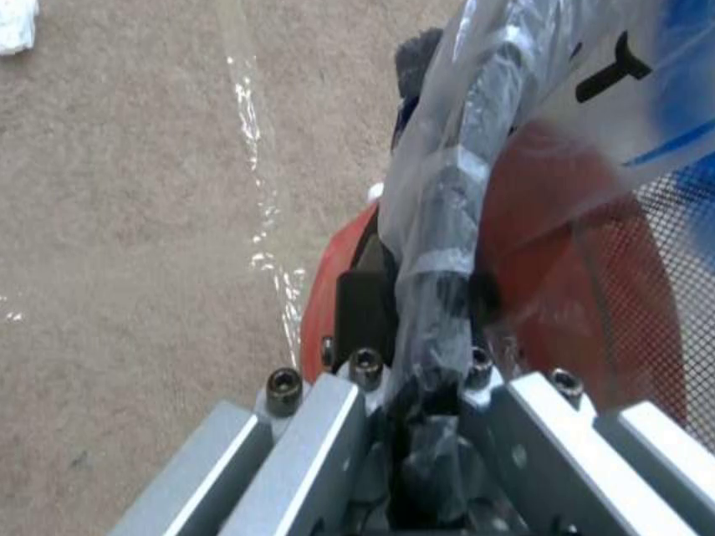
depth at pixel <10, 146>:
40.6 centimeters
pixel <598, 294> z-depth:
21.2 centimeters
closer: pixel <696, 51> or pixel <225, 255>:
pixel <696, 51>
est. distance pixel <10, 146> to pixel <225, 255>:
22.3 centimeters
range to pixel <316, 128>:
59.0 centimeters
